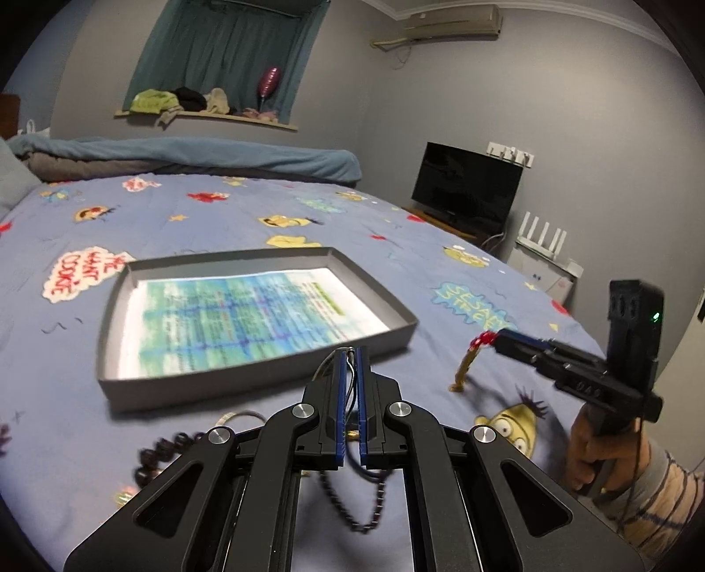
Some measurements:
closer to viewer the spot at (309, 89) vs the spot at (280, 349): the spot at (280, 349)
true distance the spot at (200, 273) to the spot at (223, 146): 96.0 centimetres
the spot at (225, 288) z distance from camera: 30.4 centimetres
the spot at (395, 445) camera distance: 6.7 centimetres
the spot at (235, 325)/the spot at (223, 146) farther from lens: the spot at (223, 146)
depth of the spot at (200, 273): 30.1 centimetres
